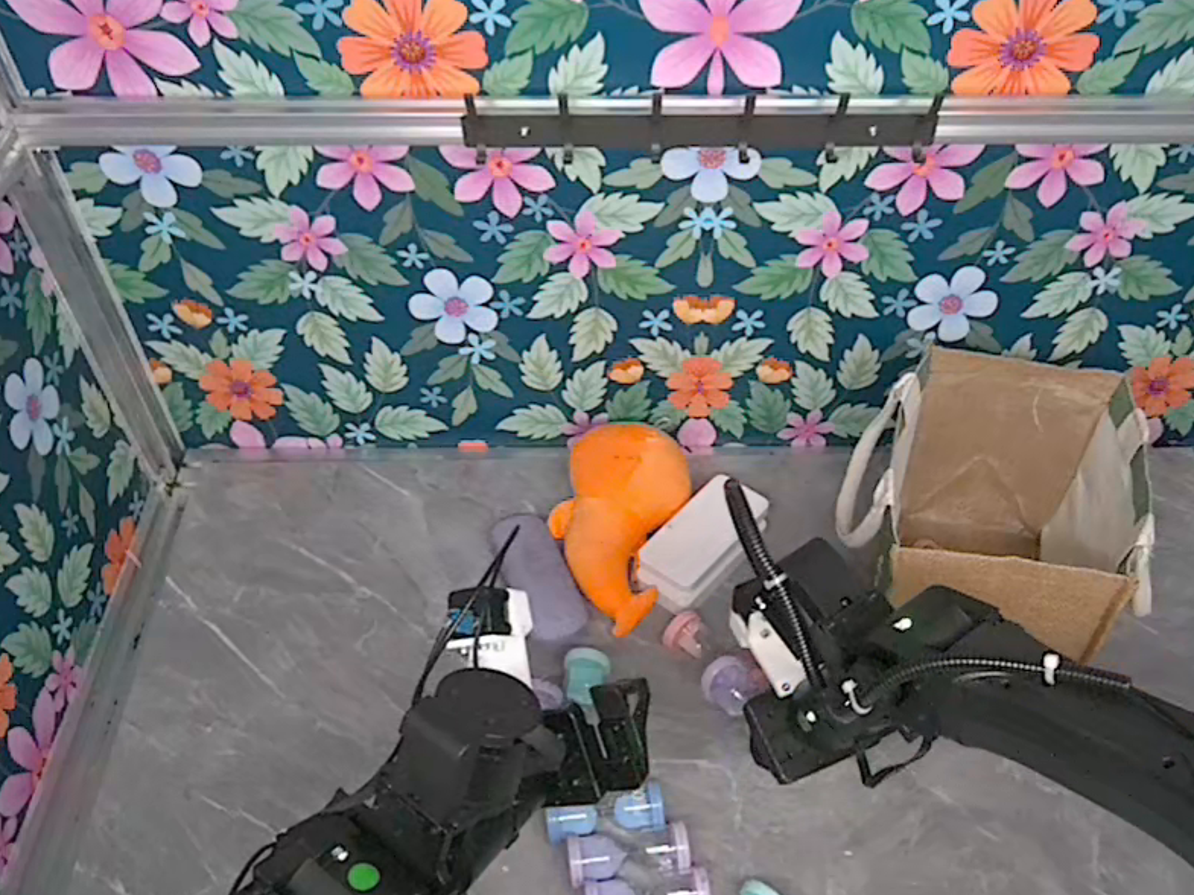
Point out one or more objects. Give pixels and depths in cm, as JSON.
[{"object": "orange plush toy", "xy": [627, 480], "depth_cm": 110.3}]
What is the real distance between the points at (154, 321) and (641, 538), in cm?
54.6
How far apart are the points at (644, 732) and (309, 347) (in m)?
0.65
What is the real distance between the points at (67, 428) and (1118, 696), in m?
0.98
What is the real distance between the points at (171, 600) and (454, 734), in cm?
66.9
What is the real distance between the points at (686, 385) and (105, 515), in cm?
62.7
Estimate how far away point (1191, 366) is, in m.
1.18
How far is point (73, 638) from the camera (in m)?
1.10
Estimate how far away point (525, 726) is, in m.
0.58
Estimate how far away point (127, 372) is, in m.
1.15
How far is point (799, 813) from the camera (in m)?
0.96
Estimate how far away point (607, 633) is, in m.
1.07
